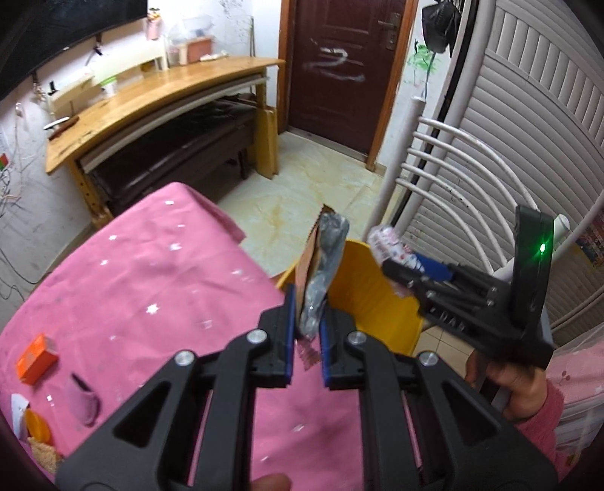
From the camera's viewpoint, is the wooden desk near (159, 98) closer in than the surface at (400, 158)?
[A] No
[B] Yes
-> [A] No
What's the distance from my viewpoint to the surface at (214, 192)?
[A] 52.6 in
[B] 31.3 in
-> [A] 52.6 in
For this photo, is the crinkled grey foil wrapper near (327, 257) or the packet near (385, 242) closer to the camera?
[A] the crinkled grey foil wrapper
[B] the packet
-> [A] the crinkled grey foil wrapper
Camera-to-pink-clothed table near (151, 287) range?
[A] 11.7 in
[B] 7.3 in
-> [B] 7.3 in
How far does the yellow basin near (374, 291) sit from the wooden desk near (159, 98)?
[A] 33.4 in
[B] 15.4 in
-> [A] 33.4 in
